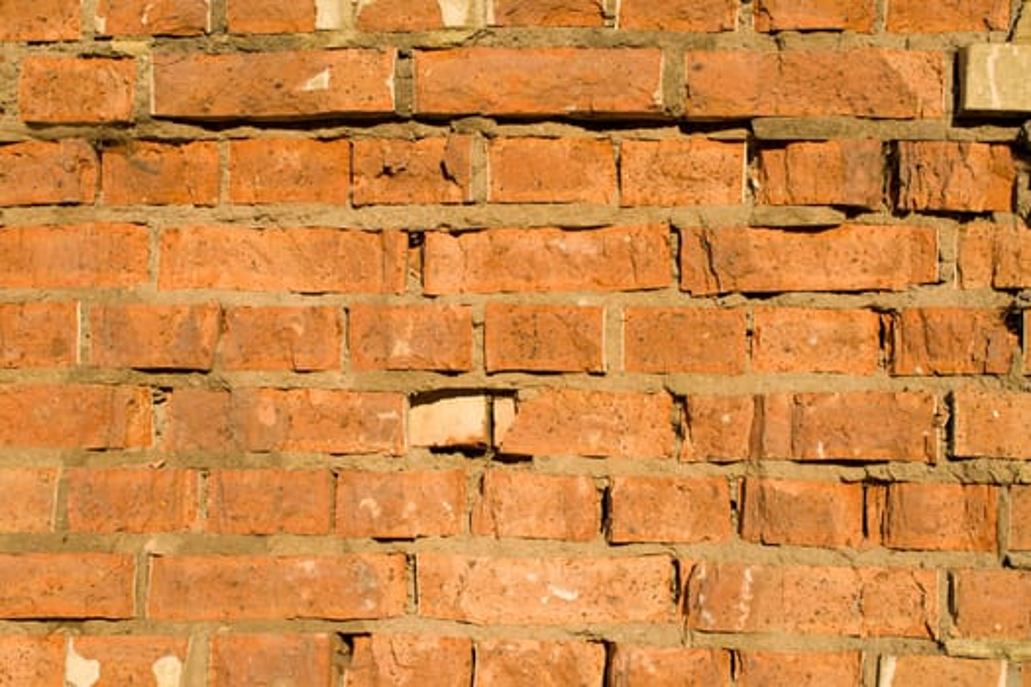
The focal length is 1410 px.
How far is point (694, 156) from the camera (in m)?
1.375
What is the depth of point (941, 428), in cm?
135.9
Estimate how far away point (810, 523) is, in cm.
136.1
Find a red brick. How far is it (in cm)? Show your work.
Location: (277, 587)
Edges: (148, 587), (405, 585)
Size in pixels = √((405 - 148)² + (587 - 585)²) = 257 px
Real size ≈ 25.0 cm
Distance = focal length × real size / size in pixels = 1410 × 25.0 / 257 = 137.2 cm
